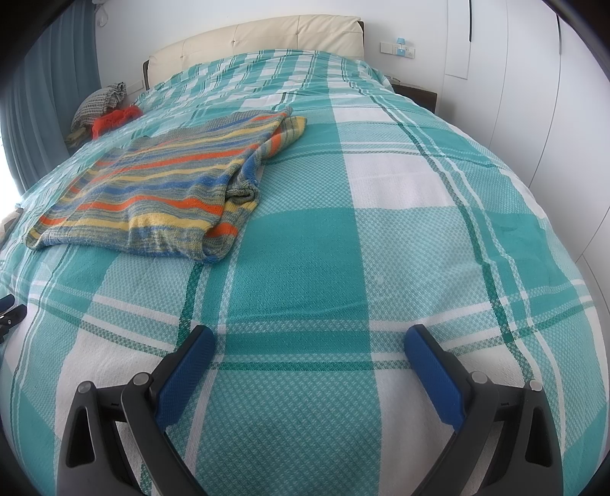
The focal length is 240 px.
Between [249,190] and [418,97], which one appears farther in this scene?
[418,97]

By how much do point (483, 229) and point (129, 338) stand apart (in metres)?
0.221

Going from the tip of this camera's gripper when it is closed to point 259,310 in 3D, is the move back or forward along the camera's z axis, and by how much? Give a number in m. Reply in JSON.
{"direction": "back", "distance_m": 0.027}

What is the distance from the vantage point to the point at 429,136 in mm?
215

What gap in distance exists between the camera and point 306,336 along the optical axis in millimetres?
93

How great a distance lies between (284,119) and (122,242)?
8.30 inches

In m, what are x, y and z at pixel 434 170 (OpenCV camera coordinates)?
(0.108, -0.077, 0.168)

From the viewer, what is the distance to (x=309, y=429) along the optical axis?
0.069 m

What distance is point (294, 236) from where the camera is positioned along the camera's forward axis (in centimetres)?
13.1

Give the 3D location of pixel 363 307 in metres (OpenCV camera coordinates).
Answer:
(0.024, 0.020, 0.100)

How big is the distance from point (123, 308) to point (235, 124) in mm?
263

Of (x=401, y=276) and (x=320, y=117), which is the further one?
(x=320, y=117)

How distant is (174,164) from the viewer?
0.667ft

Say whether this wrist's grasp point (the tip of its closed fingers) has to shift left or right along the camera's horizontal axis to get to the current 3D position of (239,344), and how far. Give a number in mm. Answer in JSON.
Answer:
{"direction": "left", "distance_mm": 30}

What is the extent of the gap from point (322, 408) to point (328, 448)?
1.6 cm

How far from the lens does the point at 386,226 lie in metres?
0.131

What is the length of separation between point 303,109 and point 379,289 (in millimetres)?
326

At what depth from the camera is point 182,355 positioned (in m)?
0.073

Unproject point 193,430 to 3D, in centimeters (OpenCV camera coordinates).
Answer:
(-4.5, 6.8, 6.7)

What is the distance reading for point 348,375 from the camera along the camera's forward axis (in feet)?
0.266

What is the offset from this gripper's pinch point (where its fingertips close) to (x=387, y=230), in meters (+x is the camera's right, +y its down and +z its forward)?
(0.045, -0.054, 0.000)

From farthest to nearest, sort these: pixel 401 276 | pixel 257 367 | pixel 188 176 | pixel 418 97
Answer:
pixel 418 97 → pixel 188 176 → pixel 401 276 → pixel 257 367

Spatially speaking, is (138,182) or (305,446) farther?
(138,182)

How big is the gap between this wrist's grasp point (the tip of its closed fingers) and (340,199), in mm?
83

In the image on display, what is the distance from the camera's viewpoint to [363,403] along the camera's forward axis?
0.073 metres

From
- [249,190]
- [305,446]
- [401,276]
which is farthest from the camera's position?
[249,190]
